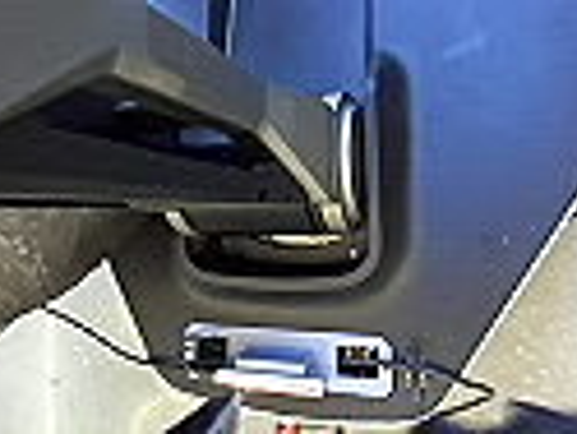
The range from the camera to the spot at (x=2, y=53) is 10.8 centimetres.
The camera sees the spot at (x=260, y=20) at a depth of 48.9 centimetres.
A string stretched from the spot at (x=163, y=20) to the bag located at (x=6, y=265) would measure 24.6 centimetres.
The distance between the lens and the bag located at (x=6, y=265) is 31.7 centimetres.
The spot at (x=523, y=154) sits 33.6 centimetres from the camera.
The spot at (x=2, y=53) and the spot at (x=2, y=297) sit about 27.9 centimetres from each other.
